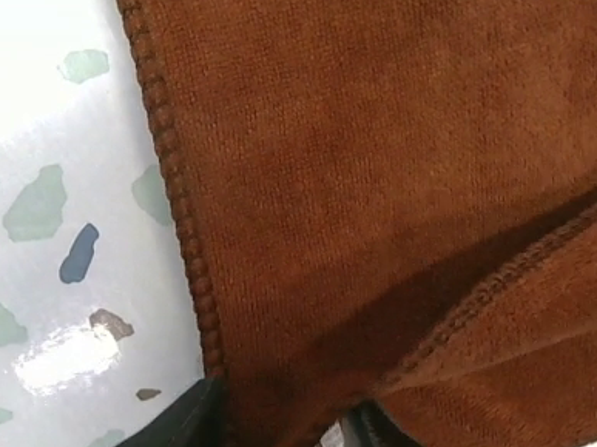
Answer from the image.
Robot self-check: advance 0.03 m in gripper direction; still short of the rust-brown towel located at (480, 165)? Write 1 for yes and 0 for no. 1
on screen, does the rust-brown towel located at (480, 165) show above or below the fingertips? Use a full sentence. The rust-brown towel located at (480, 165) appears above the fingertips in the photo.
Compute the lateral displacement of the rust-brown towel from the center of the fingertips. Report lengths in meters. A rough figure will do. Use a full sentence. Centering the tool tip on the rust-brown towel calls for a sideways translation of 0.05 m to the right.
